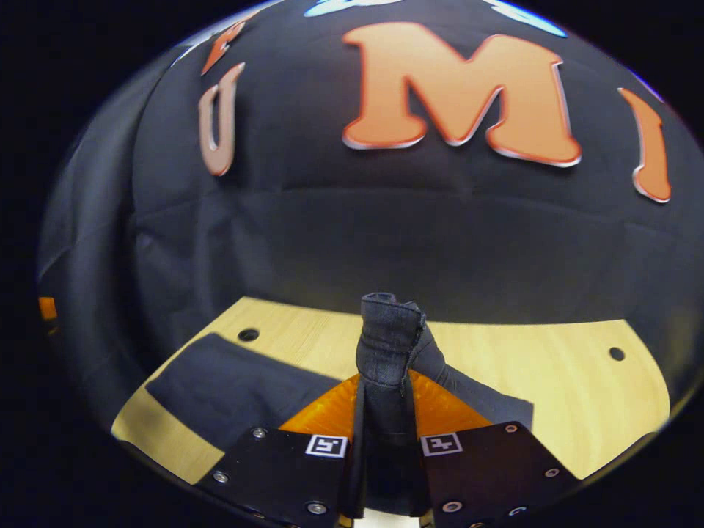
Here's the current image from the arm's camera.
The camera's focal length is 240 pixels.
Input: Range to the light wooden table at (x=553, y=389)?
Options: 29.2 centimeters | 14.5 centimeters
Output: 29.2 centimeters
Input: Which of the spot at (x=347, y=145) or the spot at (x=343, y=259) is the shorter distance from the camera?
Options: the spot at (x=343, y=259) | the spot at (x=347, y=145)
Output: the spot at (x=347, y=145)
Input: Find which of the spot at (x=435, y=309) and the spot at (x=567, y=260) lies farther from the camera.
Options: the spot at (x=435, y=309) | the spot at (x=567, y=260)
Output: the spot at (x=435, y=309)
